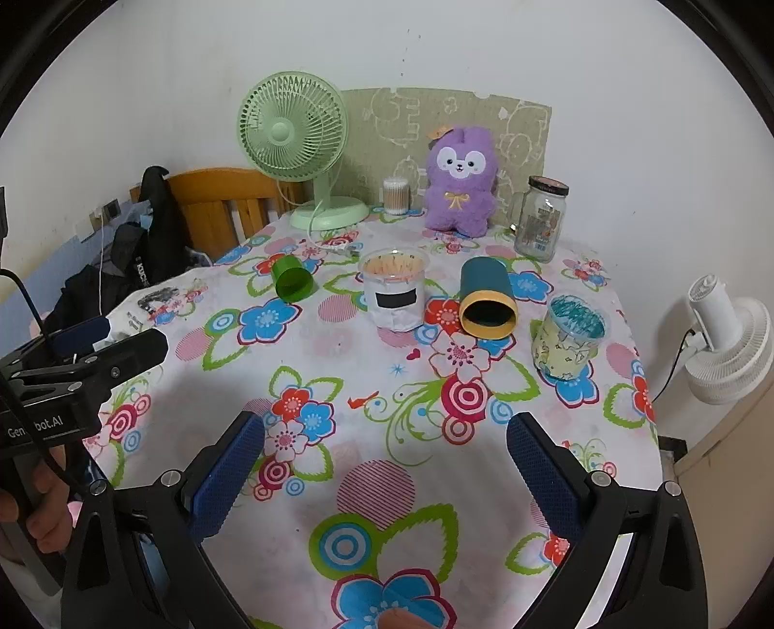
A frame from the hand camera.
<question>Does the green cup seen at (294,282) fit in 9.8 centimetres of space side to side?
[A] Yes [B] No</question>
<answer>A</answer>
